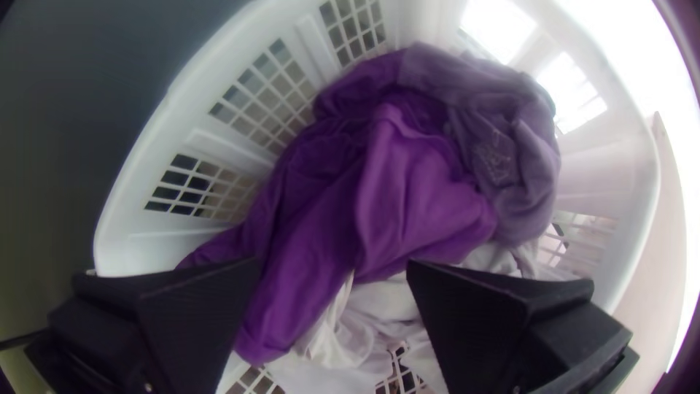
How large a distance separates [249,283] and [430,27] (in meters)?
0.373

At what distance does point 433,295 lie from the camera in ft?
0.275

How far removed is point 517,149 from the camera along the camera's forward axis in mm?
204

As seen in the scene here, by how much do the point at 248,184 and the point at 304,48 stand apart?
18.3 centimetres

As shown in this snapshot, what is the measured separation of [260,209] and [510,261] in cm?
28.6

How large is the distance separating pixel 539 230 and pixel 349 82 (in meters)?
0.288

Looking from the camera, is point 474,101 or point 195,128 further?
point 474,101

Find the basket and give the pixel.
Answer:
(597, 157)

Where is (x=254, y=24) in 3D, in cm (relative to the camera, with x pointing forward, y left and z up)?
(16.6, 6.6, 14.9)

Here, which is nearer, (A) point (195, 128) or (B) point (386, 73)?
(A) point (195, 128)

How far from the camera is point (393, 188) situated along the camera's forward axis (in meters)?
0.207

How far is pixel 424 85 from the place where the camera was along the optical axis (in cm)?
27.4

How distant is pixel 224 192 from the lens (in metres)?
0.295

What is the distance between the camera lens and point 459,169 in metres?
0.242

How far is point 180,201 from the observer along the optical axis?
0.246 metres

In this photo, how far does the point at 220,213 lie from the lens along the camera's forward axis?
316 mm

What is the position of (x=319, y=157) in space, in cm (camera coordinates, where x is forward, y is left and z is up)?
(28.6, 1.5, 5.0)

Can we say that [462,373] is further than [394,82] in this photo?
No

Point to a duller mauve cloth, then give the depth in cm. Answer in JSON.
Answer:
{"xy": [510, 145], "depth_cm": 20.9}
